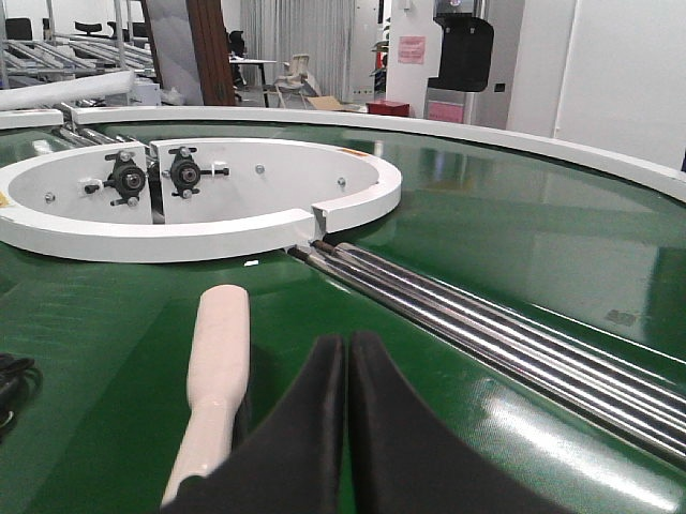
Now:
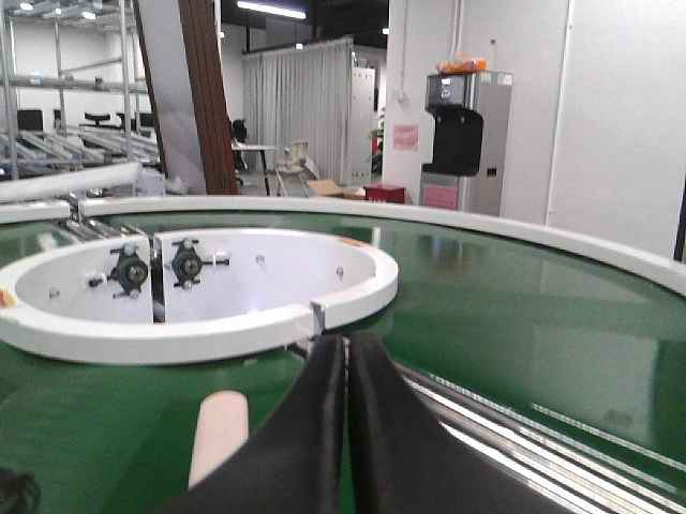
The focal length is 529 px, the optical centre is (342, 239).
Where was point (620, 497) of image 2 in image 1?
[616, 387]
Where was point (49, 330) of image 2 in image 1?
[45, 228]
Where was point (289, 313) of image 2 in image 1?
[290, 217]
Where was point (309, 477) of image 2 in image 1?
on the gripper
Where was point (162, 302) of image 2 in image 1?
[161, 211]
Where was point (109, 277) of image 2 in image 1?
[106, 184]
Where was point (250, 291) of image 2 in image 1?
[250, 202]
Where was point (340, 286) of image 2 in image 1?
[341, 194]
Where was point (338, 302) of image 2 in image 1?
[339, 207]
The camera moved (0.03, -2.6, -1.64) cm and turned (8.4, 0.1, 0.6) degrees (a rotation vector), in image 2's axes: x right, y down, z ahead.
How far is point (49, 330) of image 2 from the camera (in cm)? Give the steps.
Same point in image 1: (45, 228)
Lens distortion: small
With the camera's turn undone = (45, 228) rotated by (-8.4, -0.1, -0.6) degrees = (42, 309)
Disparity in y = 309 - 330 = -21 px
Pixels from centre = 309 - 239 = 70 px
Depth = (focal length · move down - pixels from centre · move ahead) / disparity = (529 · (-2.6) - 70 · (-1.64)) / (-21) = (-1375.4 - (-114.8)) / (-21) = -1260.6 / (-21) = 60.0 cm
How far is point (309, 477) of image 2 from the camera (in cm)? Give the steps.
Same point in image 1: it moves with the camera, so can't triangulate
Depth ≈ 6.5 cm
